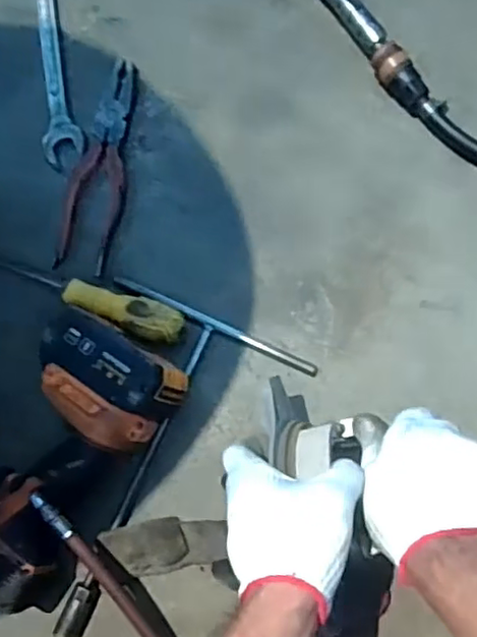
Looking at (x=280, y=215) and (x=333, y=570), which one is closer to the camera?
(x=333, y=570)

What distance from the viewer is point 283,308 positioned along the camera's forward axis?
22.62 inches

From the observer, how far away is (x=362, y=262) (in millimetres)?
569

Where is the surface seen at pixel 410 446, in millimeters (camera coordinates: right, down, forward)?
(113, 84, 416)

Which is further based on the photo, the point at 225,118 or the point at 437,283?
the point at 225,118

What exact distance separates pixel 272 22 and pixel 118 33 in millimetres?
143

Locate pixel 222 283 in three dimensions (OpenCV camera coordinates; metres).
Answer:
(-0.014, -0.030, 0.588)

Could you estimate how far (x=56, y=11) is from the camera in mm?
660

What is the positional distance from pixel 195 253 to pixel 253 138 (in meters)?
0.115

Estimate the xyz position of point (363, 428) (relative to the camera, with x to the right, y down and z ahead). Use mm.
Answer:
(89, 79, 455)

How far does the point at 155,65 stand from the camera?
2.078ft

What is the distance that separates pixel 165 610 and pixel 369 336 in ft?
0.962

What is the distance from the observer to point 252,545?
0.396m

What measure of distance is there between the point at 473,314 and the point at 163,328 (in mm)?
261

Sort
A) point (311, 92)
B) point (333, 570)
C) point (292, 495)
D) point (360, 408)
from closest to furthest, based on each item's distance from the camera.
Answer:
point (333, 570) → point (292, 495) → point (360, 408) → point (311, 92)

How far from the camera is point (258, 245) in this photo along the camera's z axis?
23.13 inches

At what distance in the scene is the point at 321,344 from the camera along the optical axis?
1.843ft

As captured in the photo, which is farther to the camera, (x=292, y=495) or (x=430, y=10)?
(x=430, y=10)

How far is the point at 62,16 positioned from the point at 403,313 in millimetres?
425

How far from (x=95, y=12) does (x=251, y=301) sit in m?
0.315

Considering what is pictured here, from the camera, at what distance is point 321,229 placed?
581 millimetres

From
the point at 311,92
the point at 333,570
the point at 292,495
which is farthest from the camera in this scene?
the point at 311,92

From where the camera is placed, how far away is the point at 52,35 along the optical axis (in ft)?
2.145
